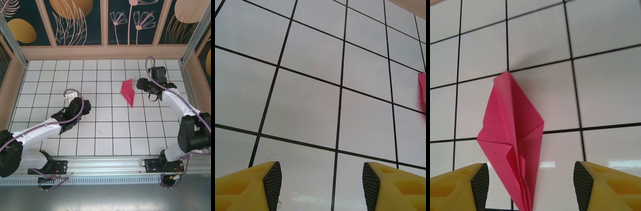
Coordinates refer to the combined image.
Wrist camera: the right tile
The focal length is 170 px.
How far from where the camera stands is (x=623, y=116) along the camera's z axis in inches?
8.47

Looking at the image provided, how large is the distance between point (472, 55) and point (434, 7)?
6.95 inches

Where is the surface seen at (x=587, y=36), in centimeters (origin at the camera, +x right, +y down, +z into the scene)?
(7.4, -9.9, 25.2)

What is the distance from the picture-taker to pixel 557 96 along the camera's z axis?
0.802 feet

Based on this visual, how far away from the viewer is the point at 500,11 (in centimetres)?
31.0

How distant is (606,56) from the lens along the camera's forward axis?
0.237 meters

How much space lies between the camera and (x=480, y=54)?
301 millimetres

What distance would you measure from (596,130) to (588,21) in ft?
0.515

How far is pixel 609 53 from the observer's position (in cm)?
23.7

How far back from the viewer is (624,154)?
20.6 cm

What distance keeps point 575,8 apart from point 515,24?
0.099m

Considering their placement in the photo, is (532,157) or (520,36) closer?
(532,157)

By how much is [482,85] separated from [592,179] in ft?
0.822

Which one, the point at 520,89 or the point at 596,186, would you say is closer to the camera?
the point at 596,186

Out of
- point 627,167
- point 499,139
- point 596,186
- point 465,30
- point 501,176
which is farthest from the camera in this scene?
point 465,30

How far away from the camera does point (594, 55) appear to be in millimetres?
242

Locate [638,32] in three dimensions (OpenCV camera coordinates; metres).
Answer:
(0.134, -0.096, 0.233)
